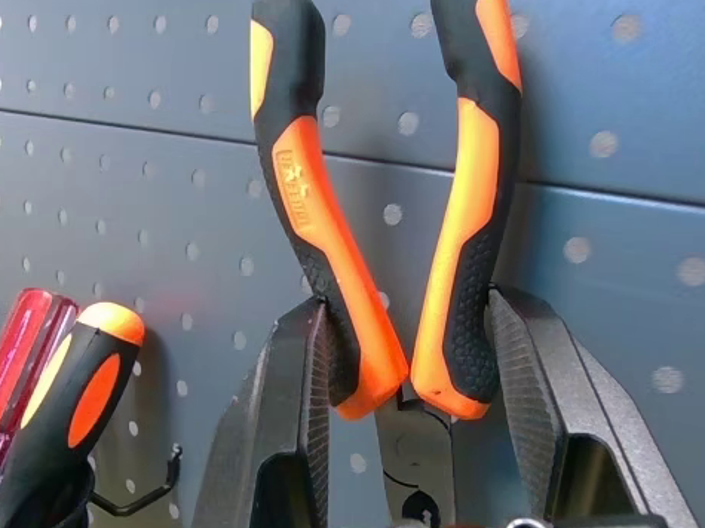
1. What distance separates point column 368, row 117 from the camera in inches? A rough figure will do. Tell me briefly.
Roughly 6 in.
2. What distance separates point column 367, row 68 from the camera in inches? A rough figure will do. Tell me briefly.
Roughly 6 in.
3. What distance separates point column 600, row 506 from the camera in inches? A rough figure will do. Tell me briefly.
Roughly 3 in.
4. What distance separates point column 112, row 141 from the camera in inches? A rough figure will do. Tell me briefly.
Roughly 9 in.
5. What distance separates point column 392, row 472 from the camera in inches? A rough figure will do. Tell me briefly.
Roughly 5 in.
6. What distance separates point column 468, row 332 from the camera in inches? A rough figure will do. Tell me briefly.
Roughly 5 in.
